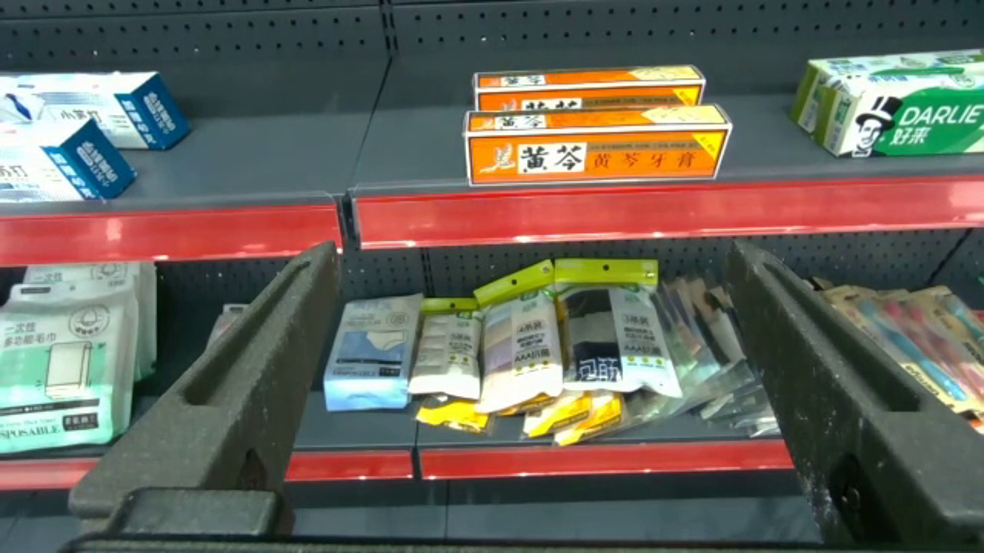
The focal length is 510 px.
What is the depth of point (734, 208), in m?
0.380
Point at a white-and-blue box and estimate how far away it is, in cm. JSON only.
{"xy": [63, 166], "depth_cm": 36.2}
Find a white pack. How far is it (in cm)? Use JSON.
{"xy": [66, 320], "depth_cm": 72.0}
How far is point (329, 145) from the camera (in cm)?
44.0
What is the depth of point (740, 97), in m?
0.490
